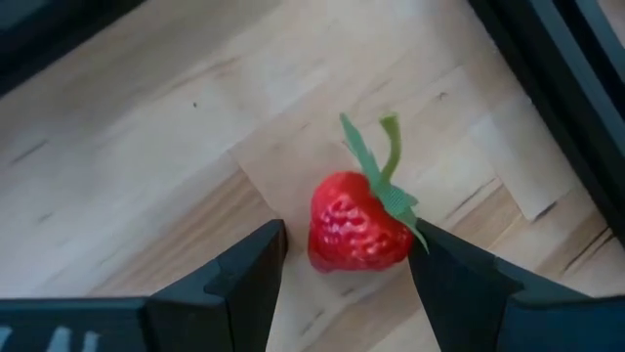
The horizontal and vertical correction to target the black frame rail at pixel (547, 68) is 6.8 centimeters to the right and 5.3 centimeters up.
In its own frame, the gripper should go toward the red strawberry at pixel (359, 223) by 0.2 centimeters to the right and 1.1 centimeters up.
